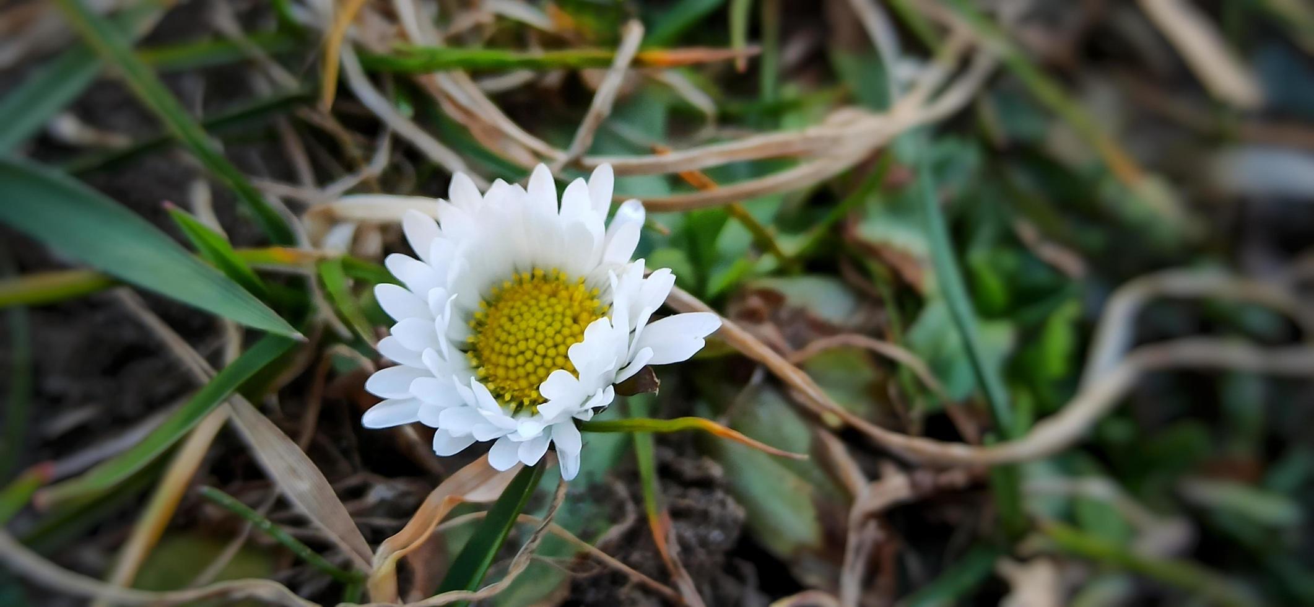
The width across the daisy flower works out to 20 millimetres.
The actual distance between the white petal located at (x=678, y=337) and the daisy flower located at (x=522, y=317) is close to 10 millimetres.
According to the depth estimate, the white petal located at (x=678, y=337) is 57 millimetres from the camera.
